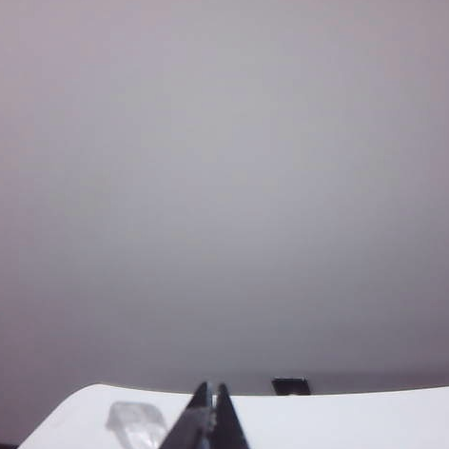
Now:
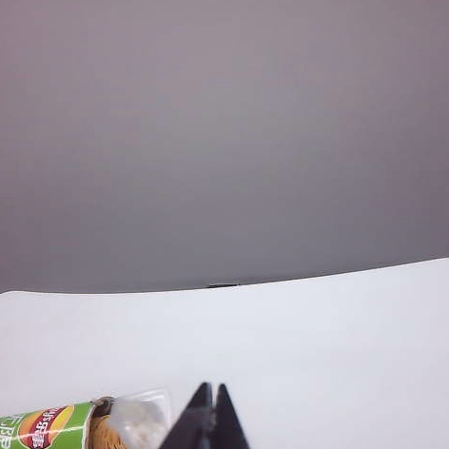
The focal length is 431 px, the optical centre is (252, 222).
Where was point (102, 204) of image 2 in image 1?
[178, 292]
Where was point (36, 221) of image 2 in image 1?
[118, 306]
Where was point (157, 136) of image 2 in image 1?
[232, 233]
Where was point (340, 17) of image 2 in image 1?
[403, 131]
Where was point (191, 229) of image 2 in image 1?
[260, 319]
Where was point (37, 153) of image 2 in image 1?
[125, 247]
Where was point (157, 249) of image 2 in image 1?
[227, 337]
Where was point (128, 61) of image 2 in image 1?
[210, 170]
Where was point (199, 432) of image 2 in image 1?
on the gripper
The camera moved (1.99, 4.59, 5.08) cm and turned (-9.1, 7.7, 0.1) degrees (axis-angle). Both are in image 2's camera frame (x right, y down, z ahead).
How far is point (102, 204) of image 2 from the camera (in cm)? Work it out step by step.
In image 1: (178, 292)
Lens distortion: small
Without the rotation = (178, 292) rotated by (9.1, -7.7, -0.1) degrees = (118, 224)
Parallax in y = 224 - 204 = 20 px
Pixels from centre = 224 - 222 = 2 px
Depth = (focal length * move down - pixels from centre * move ahead) / parallax = (431 * 4.59 - 2 * 5.08) / 20 = (1978.29 - 10.16) / 20 = 1968.13 / 20 = 98.4 cm
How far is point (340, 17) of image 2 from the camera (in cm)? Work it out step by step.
In image 1: (403, 131)
Lens distortion: small
Without the rotation = (403, 131) rotated by (9.1, -7.7, -0.1) degrees = (346, 61)
Parallax in y = 61 - 17 = 44 px
Pixels from centre = 61 - 222 = -161 px
Depth = (focal length * move down - pixels from centre * move ahead) / parallax = (431 * 4.59 - (-161) * 5.08) / 44 = (1978.29 - (-817.88)) / 44 = 2796.17 / 44 = 63.5 cm
